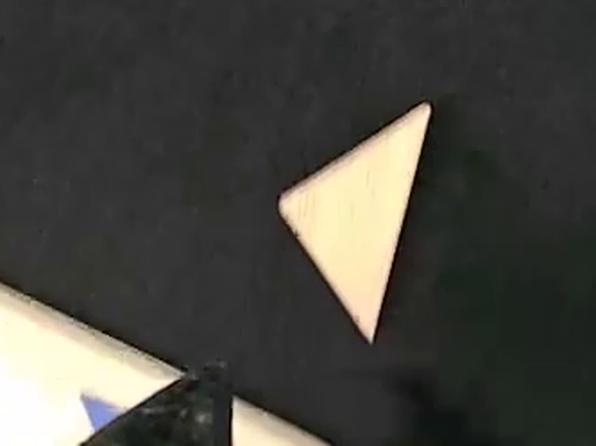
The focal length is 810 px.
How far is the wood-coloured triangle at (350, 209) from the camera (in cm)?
16.1
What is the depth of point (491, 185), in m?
0.171
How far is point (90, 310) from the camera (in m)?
0.178
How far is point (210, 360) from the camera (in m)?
0.182
